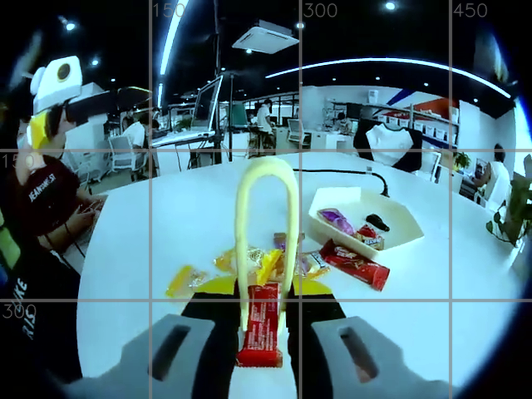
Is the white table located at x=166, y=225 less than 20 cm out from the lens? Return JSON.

{"result": false}

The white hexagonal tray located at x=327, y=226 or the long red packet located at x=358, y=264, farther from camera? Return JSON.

{"result": "white hexagonal tray"}

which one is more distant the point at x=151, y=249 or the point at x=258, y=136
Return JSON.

{"result": "point at x=258, y=136"}

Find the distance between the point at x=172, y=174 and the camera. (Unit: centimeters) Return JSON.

{"result_cm": 52.6}

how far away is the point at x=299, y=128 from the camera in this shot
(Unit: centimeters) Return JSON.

{"result_cm": 348.0}

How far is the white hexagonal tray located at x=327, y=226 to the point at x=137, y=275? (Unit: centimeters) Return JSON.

{"result_cm": 25.1}

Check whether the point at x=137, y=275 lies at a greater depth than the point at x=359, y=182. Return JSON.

{"result": false}

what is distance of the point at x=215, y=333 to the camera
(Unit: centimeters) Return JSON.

{"result_cm": 4.9}

